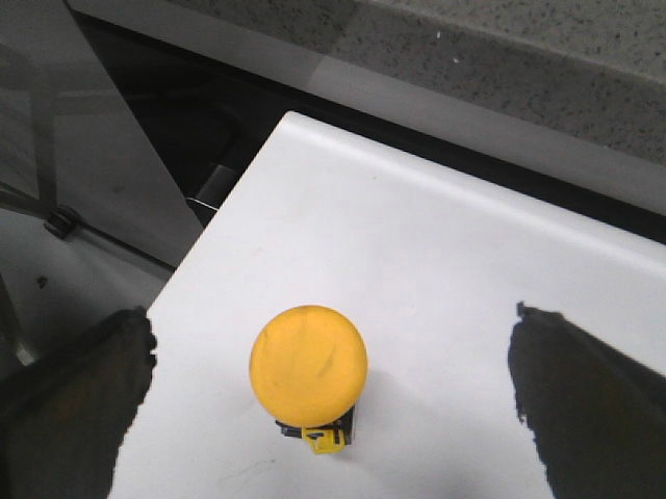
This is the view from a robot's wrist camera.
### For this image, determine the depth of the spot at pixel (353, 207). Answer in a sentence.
The spot at pixel (353, 207) has a depth from the camera of 27.3 centimeters.

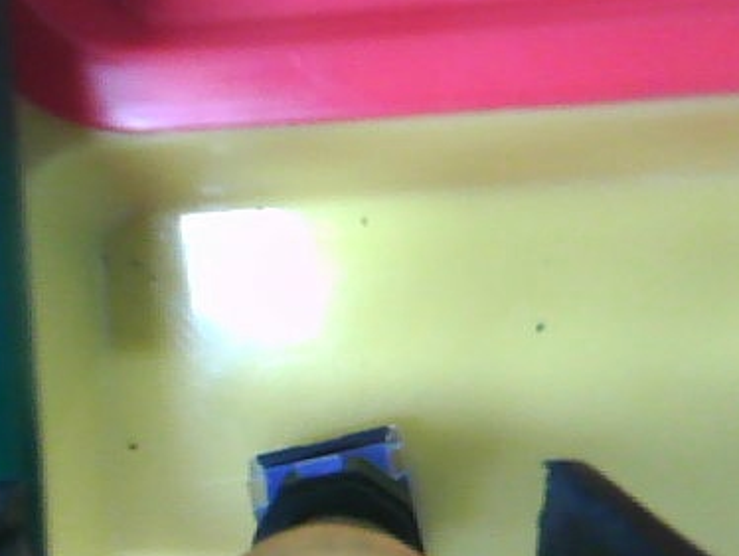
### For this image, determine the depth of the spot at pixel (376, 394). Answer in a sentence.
The spot at pixel (376, 394) has a depth from the camera of 20.2 centimeters.

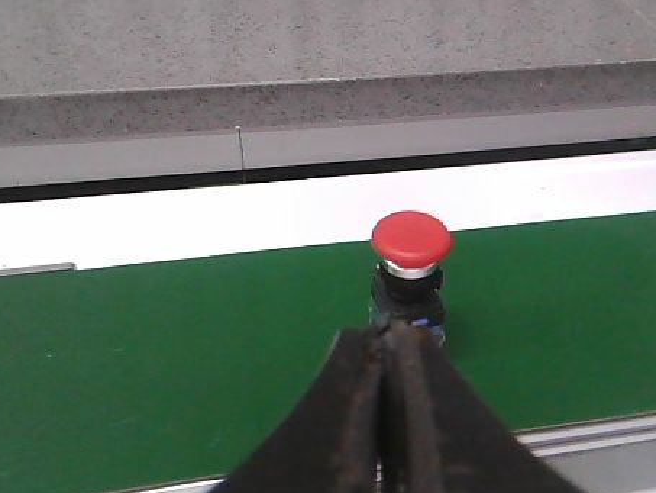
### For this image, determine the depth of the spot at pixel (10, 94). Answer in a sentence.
The spot at pixel (10, 94) has a depth from the camera of 53.1 centimeters.

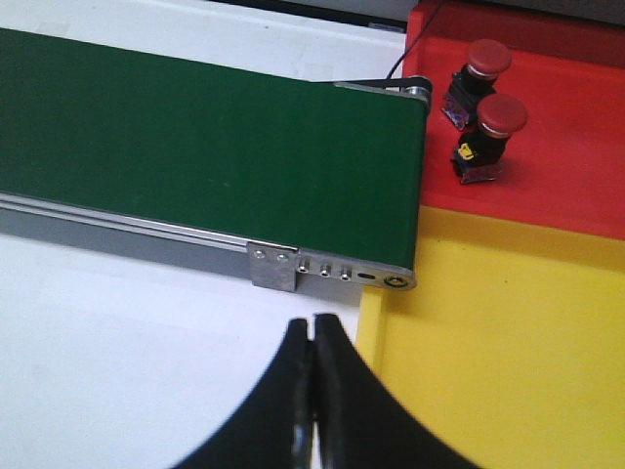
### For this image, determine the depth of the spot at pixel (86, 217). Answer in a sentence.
The spot at pixel (86, 217) has a depth from the camera of 32.8 centimeters.

